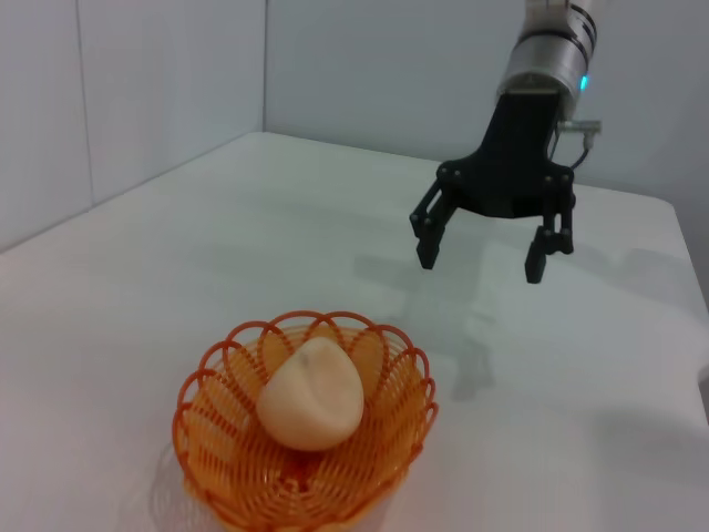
Please tell me the depth of the basket at pixel column 305, row 432 as seen from the camera. [m] A rough figure will do. Answer in JSON.
=> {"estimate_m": 0.36}
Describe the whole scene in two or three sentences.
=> A round orange basket with a looped rim sits on a plain white surface, and a smooth, cream-coloured object rests inside it. Behind it, a robot arm with an open black two-fingered gripper reaches down from the top of the view. Pale walls or panels stand at the back, and soft shadows fall on the surface.
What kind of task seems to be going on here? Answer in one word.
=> Manipulation
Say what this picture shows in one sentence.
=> An orange basket holding a pale, rounded object sits on a white surface, with a black robot gripper in the air behind it.
